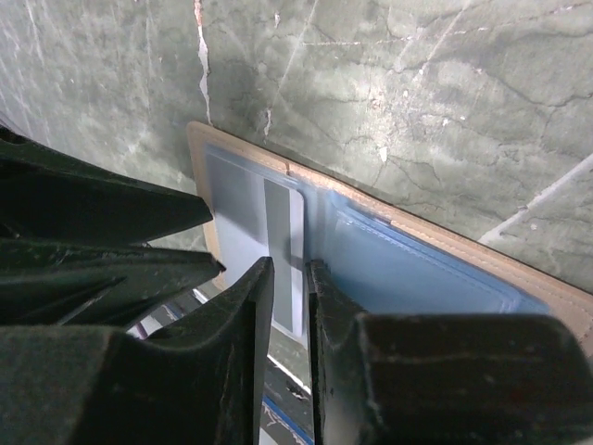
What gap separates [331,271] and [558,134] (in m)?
0.088

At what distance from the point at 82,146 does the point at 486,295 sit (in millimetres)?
314

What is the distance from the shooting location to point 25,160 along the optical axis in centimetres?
13.3

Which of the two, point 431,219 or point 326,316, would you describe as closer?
point 326,316

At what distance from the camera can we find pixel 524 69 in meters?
0.075

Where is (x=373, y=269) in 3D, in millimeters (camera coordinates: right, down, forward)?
(24, 17, 127)

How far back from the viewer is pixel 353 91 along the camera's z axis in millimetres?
104

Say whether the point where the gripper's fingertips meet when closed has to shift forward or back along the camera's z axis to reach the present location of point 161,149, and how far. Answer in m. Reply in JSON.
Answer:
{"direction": "forward", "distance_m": 0.052}

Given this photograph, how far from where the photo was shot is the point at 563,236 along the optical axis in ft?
0.278

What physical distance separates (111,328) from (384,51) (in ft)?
0.291

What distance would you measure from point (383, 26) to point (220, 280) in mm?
172

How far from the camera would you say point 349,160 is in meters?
0.117

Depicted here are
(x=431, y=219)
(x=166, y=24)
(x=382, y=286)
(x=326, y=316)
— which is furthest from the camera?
(x=166, y=24)

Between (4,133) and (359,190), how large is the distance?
135mm

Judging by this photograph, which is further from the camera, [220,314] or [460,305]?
[460,305]

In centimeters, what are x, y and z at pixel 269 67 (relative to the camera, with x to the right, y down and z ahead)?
(-1.1, -5.1, 12.1)

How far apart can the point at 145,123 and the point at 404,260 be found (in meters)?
0.160

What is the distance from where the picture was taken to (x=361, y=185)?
11.8 cm

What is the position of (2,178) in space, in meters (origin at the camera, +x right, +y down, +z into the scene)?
(-0.111, -0.015, 0.133)

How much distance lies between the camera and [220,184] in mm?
171

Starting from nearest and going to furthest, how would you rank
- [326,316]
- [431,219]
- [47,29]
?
[326,316] → [431,219] → [47,29]

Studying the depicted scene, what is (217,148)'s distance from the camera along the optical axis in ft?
0.527

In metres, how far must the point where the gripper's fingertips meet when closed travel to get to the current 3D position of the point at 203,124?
0.074

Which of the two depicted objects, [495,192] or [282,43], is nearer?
[495,192]

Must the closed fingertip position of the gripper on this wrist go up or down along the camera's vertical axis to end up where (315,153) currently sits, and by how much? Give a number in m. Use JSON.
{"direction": "up", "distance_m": 0.040}

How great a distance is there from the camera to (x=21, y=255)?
0.109 meters

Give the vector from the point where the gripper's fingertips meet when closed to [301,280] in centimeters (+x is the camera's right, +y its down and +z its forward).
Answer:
(0.2, 1.0, 1.1)
